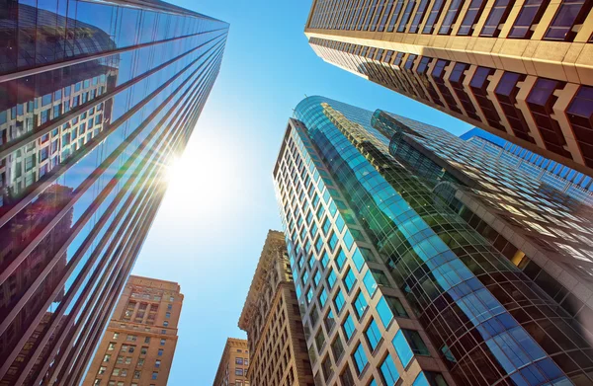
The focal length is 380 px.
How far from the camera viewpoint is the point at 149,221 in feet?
220

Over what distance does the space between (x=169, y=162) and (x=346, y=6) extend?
39.8 meters

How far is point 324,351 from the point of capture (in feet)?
141

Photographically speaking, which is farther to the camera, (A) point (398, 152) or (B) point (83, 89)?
(A) point (398, 152)

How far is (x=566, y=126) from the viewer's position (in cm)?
2339

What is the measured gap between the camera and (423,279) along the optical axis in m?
36.0

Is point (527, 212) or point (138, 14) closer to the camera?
point (138, 14)

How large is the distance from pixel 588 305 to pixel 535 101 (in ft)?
53.3

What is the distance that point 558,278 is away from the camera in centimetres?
3134

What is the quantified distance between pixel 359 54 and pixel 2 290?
54.2 meters

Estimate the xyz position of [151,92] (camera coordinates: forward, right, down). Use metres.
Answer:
(36.22, -13.76, -9.58)

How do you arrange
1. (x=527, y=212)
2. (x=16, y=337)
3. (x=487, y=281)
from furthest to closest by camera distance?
(x=527, y=212) > (x=487, y=281) > (x=16, y=337)

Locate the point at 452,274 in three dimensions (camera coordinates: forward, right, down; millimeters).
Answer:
(33406, 13644, 7190)

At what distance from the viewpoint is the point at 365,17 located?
2098 inches

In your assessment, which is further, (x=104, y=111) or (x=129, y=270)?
(x=129, y=270)

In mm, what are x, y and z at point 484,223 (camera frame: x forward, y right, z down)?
(41938, 20717, 3371)

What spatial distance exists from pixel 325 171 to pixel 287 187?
16.8m

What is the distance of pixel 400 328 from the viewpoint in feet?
105

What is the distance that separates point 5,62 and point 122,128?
16.5 m

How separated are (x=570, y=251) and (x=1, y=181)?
46.7 metres

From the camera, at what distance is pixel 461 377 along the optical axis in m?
28.0

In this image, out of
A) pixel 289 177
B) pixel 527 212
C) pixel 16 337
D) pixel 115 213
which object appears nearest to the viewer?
pixel 16 337

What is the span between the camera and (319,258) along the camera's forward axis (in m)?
52.5
